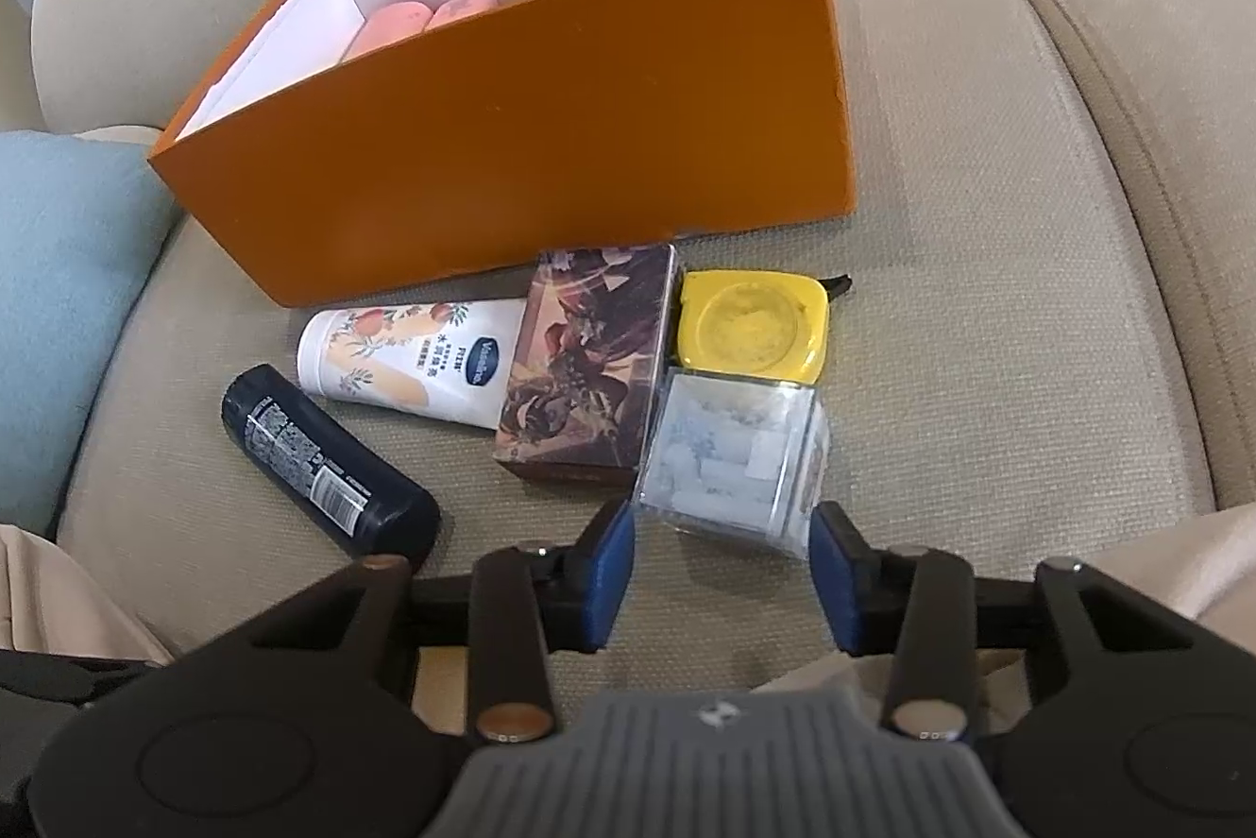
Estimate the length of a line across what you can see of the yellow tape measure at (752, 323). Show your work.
True size: about 5.2 cm
Endpoints: (680, 315), (828, 332)
Size in the image = sqrt((828 - 680)^2 + (332 - 315)^2) = 149 px
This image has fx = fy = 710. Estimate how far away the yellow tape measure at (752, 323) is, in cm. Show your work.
Distance = focal length * true size / size in the image = 710 * 5.2 / 149 = 24.8 cm
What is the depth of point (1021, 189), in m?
0.267
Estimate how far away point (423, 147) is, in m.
0.229
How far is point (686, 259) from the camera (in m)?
0.280
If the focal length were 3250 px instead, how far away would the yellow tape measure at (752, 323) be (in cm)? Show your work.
Distance = focal length * true size / size in the image = 3250 * 5.2 / 149 = 113.4 cm
